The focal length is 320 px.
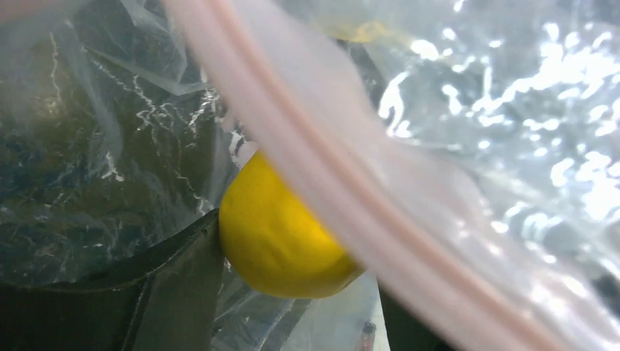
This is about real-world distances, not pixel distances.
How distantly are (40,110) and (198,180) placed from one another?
87mm

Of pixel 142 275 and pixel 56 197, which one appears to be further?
pixel 56 197

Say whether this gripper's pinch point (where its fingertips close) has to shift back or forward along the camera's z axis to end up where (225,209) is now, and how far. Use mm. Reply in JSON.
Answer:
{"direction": "back", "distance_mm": 29}

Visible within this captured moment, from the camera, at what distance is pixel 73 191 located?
130 millimetres

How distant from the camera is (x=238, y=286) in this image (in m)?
0.261

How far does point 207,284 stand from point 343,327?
56.5cm

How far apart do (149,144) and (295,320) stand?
29.6cm

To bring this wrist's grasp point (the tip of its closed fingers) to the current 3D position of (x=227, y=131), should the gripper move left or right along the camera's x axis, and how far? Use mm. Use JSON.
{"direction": "left", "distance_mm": 46}

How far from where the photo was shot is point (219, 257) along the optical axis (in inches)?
4.87

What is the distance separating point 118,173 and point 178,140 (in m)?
0.035

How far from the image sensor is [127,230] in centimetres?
15.6

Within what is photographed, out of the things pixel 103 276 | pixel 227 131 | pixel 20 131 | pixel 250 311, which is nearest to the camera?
pixel 103 276

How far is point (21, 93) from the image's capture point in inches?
4.25

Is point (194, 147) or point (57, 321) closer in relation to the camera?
point (57, 321)

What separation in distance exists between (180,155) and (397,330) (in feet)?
0.447

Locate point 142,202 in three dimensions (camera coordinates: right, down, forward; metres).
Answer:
(-0.082, 0.012, 0.160)

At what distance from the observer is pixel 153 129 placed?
6.12 inches

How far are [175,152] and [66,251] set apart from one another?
6.6 cm

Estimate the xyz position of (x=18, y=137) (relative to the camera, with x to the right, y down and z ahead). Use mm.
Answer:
(-101, -15, 110)

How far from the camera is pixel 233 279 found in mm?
251

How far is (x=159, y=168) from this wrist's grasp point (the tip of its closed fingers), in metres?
0.078

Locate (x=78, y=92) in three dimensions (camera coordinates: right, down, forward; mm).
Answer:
(-89, -34, 123)

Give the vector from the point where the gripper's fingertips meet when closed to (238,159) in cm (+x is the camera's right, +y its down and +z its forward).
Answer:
(-4.3, -3.1, 6.9)

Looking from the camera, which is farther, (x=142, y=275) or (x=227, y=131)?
(x=227, y=131)

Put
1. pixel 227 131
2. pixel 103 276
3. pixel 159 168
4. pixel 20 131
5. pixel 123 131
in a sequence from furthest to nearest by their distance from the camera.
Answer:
pixel 227 131 → pixel 159 168 → pixel 123 131 → pixel 20 131 → pixel 103 276

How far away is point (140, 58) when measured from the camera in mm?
141

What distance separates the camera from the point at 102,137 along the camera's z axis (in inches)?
5.31
